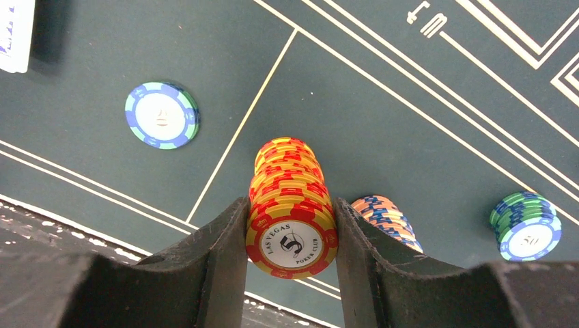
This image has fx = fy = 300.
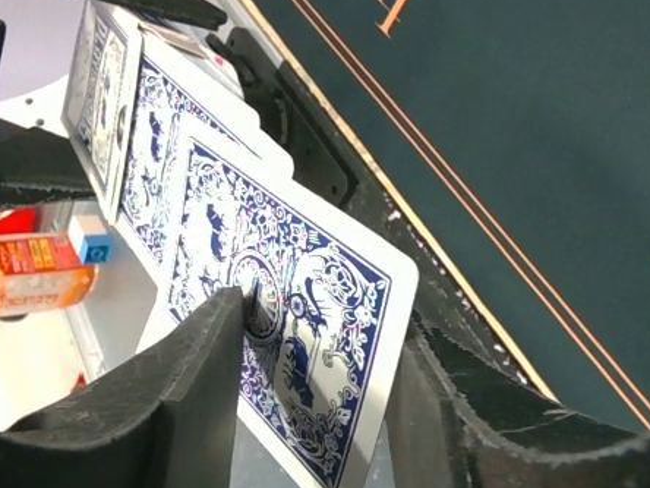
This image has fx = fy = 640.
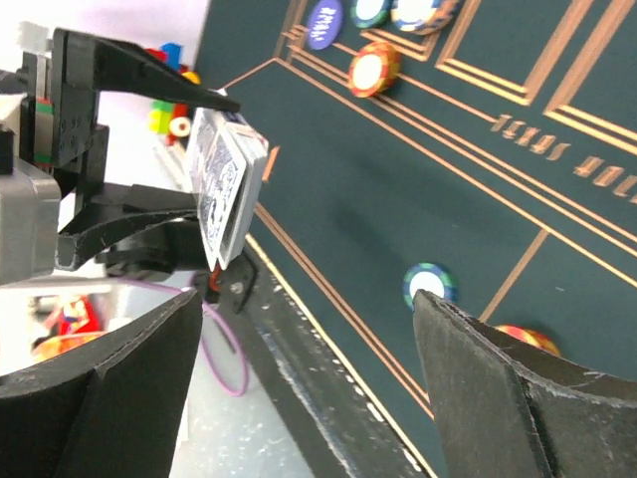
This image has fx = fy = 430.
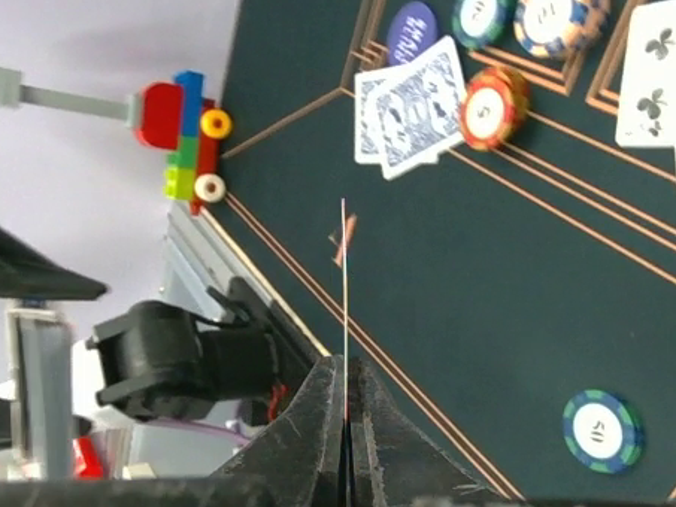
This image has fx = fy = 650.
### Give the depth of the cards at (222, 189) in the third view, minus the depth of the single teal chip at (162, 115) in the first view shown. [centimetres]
5.9 cm

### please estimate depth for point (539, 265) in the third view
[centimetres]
26.3 cm

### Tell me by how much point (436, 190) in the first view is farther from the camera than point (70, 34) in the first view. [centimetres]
5.1 cm

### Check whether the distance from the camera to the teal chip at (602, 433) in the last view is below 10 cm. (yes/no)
no

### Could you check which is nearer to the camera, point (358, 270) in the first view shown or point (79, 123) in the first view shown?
point (358, 270) in the first view shown

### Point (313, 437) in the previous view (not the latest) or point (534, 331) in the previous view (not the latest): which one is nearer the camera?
point (534, 331) in the previous view (not the latest)

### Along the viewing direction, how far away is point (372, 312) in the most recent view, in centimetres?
47.1 cm

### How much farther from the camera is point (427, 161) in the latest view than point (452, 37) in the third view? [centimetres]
11.2 cm

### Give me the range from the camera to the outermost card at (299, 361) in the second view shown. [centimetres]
13.1 cm

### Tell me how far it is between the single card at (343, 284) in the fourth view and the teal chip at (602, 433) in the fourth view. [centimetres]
23.8 cm

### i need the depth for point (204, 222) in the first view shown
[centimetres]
21.4 cm

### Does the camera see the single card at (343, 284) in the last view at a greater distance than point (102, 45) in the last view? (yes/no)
no

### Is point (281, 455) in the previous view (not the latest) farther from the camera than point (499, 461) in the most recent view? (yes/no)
yes

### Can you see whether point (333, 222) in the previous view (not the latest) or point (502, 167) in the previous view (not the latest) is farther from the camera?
point (333, 222) in the previous view (not the latest)

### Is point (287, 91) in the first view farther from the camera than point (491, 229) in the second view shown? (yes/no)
no

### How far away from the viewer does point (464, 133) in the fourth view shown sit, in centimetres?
37.2 cm

